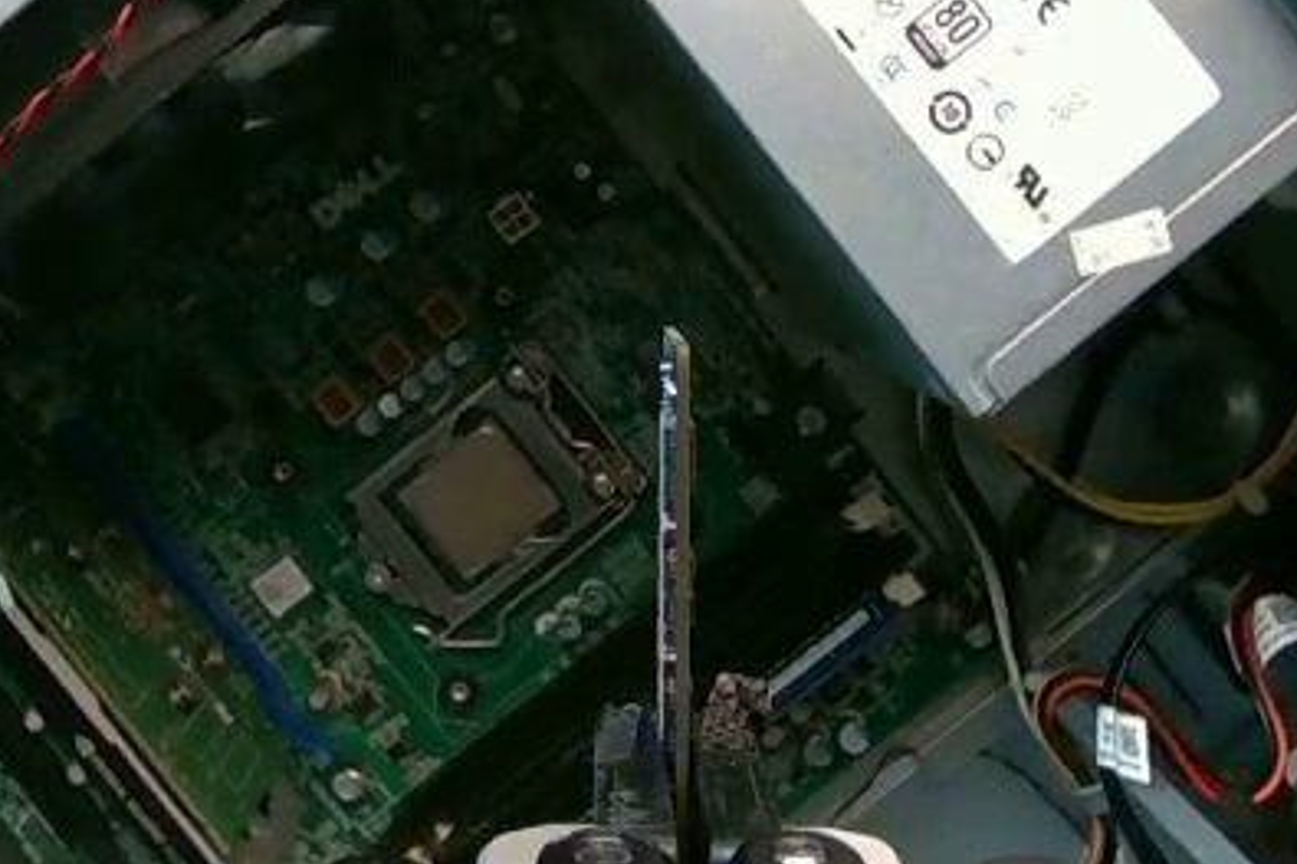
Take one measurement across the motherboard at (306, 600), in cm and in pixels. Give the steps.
Actual size: about 24.4 cm
Edges: (16, 832), (730, 264)
Size in pixels = sqrt((730 - 16)^2 + (832 - 264)^2) = 912 px
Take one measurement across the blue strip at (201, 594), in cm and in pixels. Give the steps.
Actual size: about 11.2 cm
Edges: (66, 420), (326, 755)
Size in pixels = sqrt((326 - 66)^2 + (755 - 420)^2) = 424 px
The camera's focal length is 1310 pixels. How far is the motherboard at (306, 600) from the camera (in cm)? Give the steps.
Distance = focal length * actual size / size in pixels = 1310 * 24.4 / 912 = 35.0 cm
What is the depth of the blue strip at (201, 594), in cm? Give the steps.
Distance = focal length * actual size / size in pixels = 1310 * 11.2 / 424 = 34.6 cm
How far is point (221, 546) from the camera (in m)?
0.35
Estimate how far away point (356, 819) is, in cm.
34.6
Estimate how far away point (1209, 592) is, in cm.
33.8
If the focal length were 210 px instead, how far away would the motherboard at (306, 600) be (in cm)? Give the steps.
Distance = focal length * actual size / size in pixels = 210 * 24.4 / 912 = 5.6 cm
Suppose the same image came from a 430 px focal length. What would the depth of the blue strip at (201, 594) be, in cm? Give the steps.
Distance = focal length * actual size / size in pixels = 430 * 11.2 / 424 = 11.4 cm
